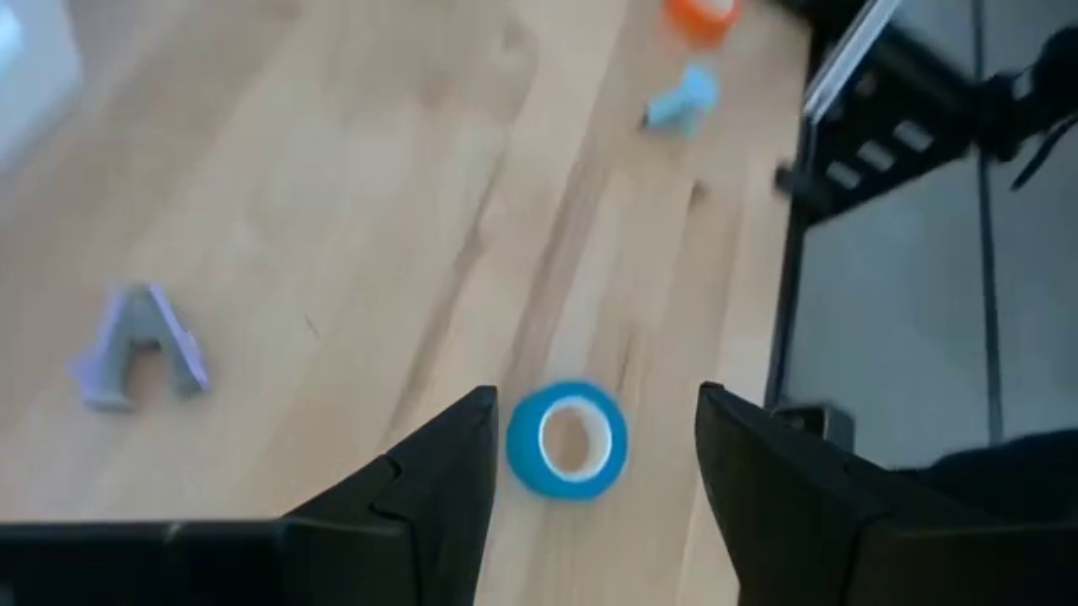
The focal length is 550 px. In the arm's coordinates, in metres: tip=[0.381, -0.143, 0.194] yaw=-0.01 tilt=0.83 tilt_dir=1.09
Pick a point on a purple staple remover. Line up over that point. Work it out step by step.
Purple staple remover: pixel (145, 342)
Where the gripper would land: (397, 471)
Offset right in the image ≈ -0.113 m
Offset up in the image ≈ 0.048 m
Image right, in the arm's axes = (cos(yaw), sin(yaw)) = (cos(-0.01), sin(-0.01)) = (1.000, -0.010)
Image up, in the arm's axes = (-sin(yaw), cos(yaw)) = (0.010, 1.000)
Move = offset right × image right + offset up × image up = -0.113 × (1.000, -0.010) + 0.048 × (0.010, 1.000) = (-0.113, 0.049) m
Goal = tip + move = (0.381, -0.143) + (-0.113, 0.049) = (0.268, -0.094) m
Length of the move = √((-0.113)² + 0.049²) = 0.123 m
Lined up to begin with (within 0.02 m)? 0.123 ≥ 0.02, so no
